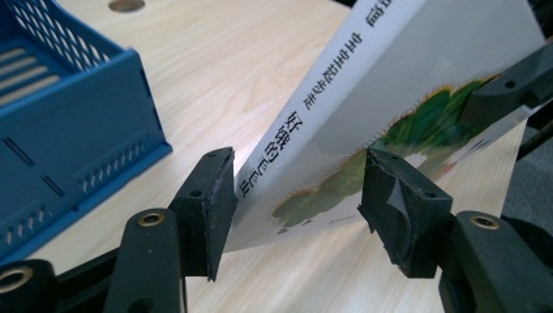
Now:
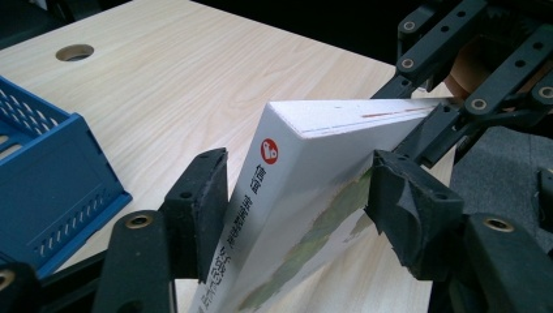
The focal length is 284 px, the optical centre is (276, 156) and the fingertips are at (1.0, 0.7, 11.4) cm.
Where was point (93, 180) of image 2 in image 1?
[138, 123]
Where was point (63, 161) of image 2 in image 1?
[114, 97]
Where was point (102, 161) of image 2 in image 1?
[150, 105]
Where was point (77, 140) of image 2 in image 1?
[129, 77]
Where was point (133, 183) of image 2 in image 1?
[174, 135]
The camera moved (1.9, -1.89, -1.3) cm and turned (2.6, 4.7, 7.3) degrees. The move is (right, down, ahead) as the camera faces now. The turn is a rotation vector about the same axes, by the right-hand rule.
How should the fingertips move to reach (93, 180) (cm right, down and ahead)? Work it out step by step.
Same point in image 1: (138, 123)
Lens distortion: small
With the camera's turn undone = (138, 123) rotated by (-2.6, -4.7, -7.3) degrees = (106, 155)
Parallax in y = 155 − 180 = -25 px
Pixels from centre = 155 − 156 = -1 px
Depth = (focal length × move down − pixels from centre × move ahead) ÷ parallax = (284 × (-1.89) − (-1) × (-1.3)) ÷ (-25) = (-536.76 − 1.3) ÷ (-25) = -538.06 ÷ (-25) = 21.5 cm
Right of the camera = (x − centre x) × depth ÷ focal length = (93 − 276) × 21.5 ÷ 284 = -13.9 cm
Down from the camera = (y − centre y) × depth ÷ focal length = (180 − 156) × 21.5 ÷ 284 = 1.8 cm
From the fingertips = (right, down, depth) − fingertips = (-13.9, 1.8, 21.5) − (1.0, 0.7, 11.4) = (-14.9, 1.1, 10.1) cm
Between the fingers? no
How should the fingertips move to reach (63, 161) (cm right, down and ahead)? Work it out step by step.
Same point in image 1: (114, 97)
Lens distortion: small
With the camera's turn undone = (114, 97) rotated by (-2.6, -4.7, -7.3) degrees = (77, 131)
Parallax in y = 131 − 161 = -30 px
Pixels from centre = 131 − 156 = -25 px
Depth = (focal length × move down − pixels from centre × move ahead) ÷ parallax = (284 × (-1.89) − (-25) × (-1.3)) ÷ (-30) = (-536.76 − 32.5) ÷ (-30) = -569.26 ÷ (-30) = 19.0 cm
Right of the camera ≈ -14.4 cm
Down from the camera ≈ 0.3 cm
From the fingertips = (right, down, depth) − fingertips = (-14.4, 0.3, 19.0) − (1.0, 0.7, 11.4) = (-15.4, -0.4, 7.6) cm
Between the fingers? no
